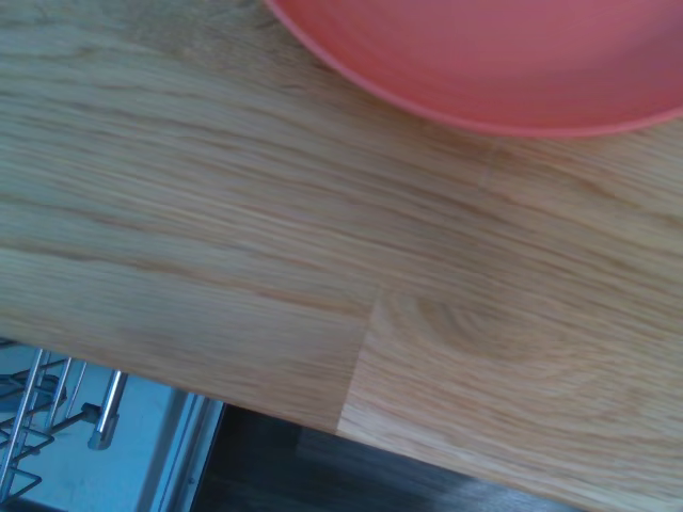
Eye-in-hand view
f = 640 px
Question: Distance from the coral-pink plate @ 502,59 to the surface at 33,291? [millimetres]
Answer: Approximately 181 millimeters

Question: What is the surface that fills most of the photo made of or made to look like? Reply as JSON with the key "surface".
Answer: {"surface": "light-coloured wood with visible grain"}

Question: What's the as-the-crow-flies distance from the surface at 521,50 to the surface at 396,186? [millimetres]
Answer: Approximately 63 millimeters

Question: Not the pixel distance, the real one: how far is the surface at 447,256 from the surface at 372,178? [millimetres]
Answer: Approximately 39 millimeters

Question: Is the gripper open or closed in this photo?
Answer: Can't tell, gripper not visible

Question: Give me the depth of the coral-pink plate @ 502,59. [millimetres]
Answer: Approximately 224 millimeters

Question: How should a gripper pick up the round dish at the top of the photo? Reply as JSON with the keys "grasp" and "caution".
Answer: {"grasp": "pinch the rim from the side", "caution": "keep it level and grip gently so it doesn't slip"}

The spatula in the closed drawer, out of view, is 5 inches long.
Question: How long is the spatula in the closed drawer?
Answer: The spatula is 5 inches long.

